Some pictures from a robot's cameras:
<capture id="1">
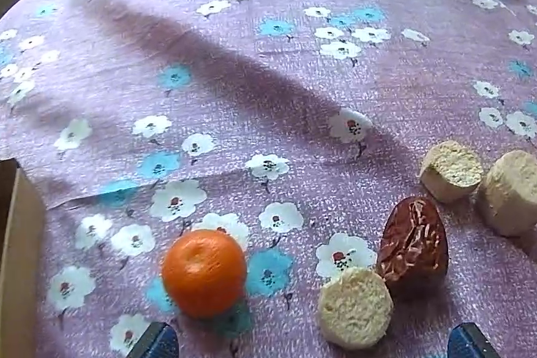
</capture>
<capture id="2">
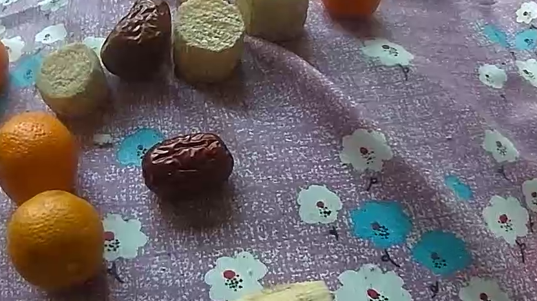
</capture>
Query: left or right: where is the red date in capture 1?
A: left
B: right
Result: B
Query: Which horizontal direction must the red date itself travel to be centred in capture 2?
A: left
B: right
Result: B
